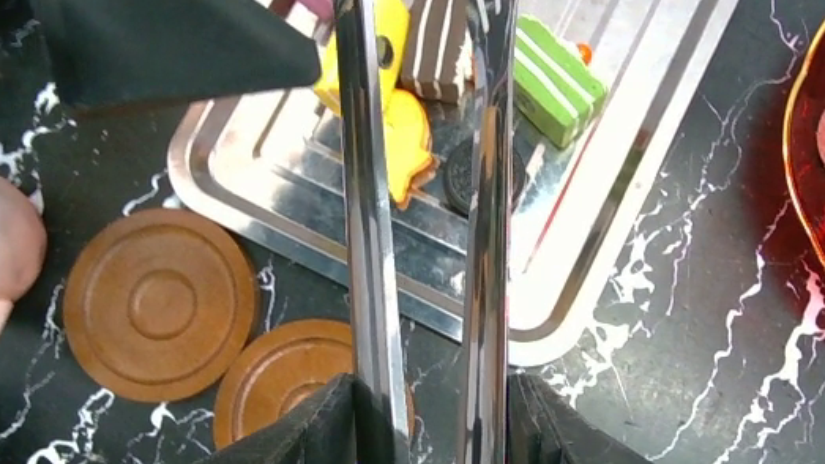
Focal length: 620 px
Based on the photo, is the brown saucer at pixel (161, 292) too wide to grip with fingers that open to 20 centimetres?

no

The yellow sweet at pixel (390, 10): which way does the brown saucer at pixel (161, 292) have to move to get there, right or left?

right

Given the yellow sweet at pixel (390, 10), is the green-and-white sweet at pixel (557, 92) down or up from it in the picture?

down

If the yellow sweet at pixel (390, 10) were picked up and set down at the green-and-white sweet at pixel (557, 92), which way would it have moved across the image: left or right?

right

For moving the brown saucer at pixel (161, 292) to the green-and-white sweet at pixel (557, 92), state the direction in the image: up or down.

up

